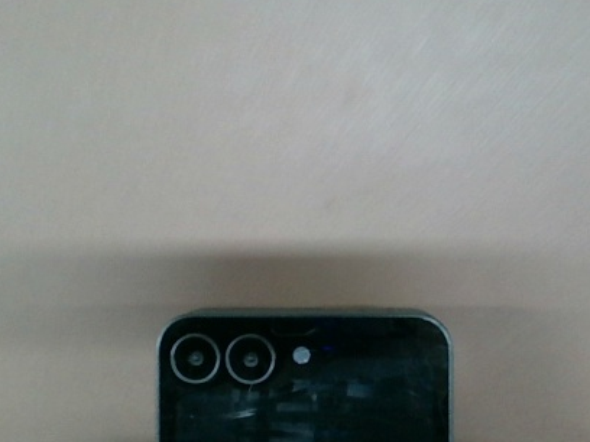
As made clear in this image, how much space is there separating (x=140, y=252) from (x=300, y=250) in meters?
0.050

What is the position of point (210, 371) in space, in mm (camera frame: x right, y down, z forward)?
(-20, 37, 135)

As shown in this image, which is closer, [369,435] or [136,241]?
[369,435]

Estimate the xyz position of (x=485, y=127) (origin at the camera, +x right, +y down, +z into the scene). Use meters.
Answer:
(0.058, -0.028, 0.169)

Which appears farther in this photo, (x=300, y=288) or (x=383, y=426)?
(x=300, y=288)

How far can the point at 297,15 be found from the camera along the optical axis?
0.171m

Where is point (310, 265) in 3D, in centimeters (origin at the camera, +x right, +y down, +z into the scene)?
(0.5, 1.4, 17.7)

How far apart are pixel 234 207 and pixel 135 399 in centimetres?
7.1

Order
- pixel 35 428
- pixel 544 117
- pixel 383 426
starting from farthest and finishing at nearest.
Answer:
pixel 35 428 → pixel 544 117 → pixel 383 426

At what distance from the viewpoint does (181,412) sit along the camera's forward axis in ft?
0.444

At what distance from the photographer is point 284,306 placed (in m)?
0.178

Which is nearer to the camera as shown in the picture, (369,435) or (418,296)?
(369,435)

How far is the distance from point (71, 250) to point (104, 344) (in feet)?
0.104

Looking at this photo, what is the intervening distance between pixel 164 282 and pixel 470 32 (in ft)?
0.398

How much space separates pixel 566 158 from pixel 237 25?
0.352ft

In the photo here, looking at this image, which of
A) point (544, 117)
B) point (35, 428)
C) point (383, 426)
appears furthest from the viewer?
point (35, 428)

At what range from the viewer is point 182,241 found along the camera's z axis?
0.180 meters

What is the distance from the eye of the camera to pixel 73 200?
7.14 inches

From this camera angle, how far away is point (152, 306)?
182mm

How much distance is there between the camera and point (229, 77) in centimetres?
17.5

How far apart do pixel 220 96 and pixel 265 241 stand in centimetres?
4.6

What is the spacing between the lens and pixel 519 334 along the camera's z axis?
0.172 meters

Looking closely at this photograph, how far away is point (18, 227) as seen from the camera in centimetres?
18.3
